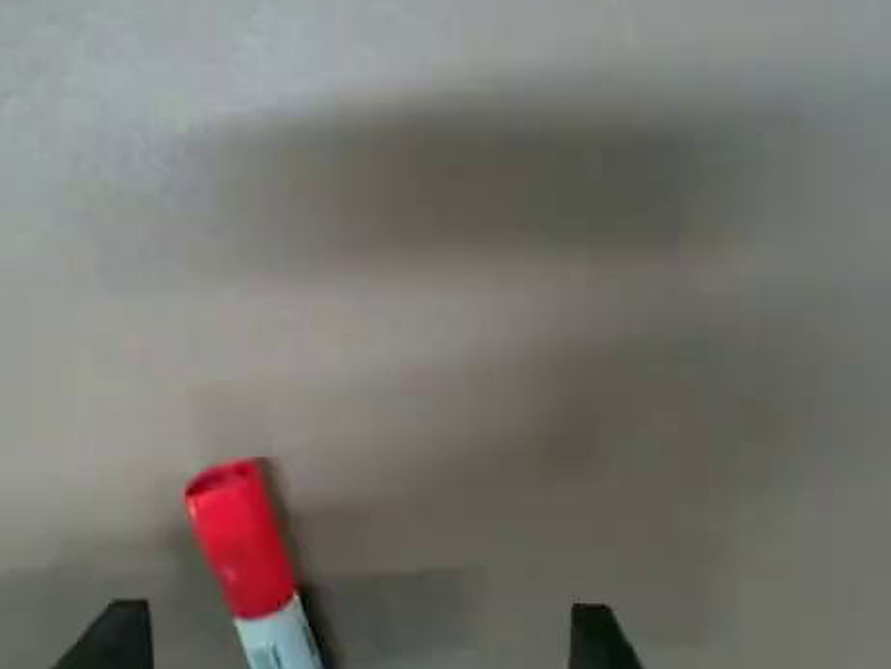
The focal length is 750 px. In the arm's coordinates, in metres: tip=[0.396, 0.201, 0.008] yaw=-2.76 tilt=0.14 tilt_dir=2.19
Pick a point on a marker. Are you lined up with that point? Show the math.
Marker: at (228, 498)
Where the gripper would land: (366, 583)
Offset right in the picture: about -0.027 m
Offset up in the picture: about 0.028 m
Picture right, in the arm's axes = (cos(yaw), sin(yaw)) = (cos(-2.76), sin(-2.76)) = (-0.928, -0.372)
Picture up, in the arm's axes = (-sin(yaw), cos(yaw)) = (0.372, -0.928)
Move = offset right * picture right + offset up * picture up = -0.027 * (-0.928, -0.372) + 0.028 * (0.372, -0.928) = (0.035, -0.016) m
Goal = tip + move = (0.396, 0.201) + (0.035, -0.016) = (0.431, 0.185) m
Distance to move = sqrt(0.035^2 + (-0.016)^2) = 0.038 m
Lined up (within 0.02 m)? 0.038 >= 0.02, so no
